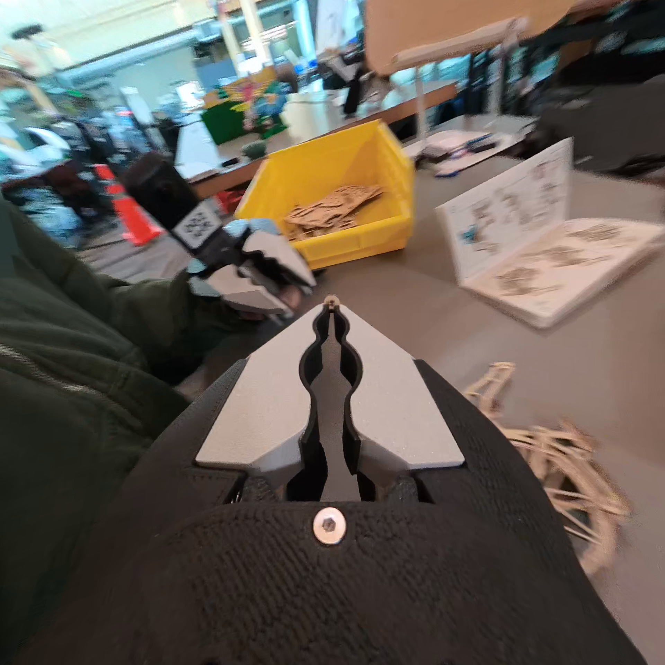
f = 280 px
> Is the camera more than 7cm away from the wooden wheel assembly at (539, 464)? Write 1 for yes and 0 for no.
1
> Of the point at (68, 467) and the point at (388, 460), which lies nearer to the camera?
The point at (388, 460) is closer to the camera.
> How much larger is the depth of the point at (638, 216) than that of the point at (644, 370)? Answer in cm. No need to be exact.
Around 11cm deeper.
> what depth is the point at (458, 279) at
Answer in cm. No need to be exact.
32cm, roughly.
